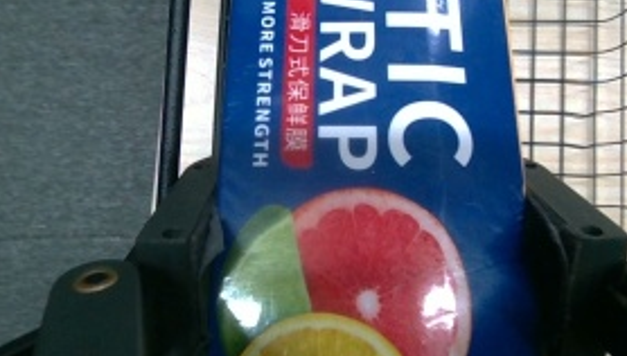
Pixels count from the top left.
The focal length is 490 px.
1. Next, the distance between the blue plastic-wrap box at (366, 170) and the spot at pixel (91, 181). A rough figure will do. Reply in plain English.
The distance separating the blue plastic-wrap box at (366, 170) and the spot at pixel (91, 181) is roughly 953 millimeters.
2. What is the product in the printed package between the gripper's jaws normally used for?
Covering food to keep it fresh
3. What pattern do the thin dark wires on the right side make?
A grid of crossing lines
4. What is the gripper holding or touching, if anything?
It appears to be holding a blue box of plastic wrap between its black jaws.
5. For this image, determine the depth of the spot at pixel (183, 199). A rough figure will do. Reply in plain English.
In this image, the depth of the spot at pixel (183, 199) is roughly 83 millimeters.
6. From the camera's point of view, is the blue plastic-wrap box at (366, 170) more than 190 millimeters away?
No
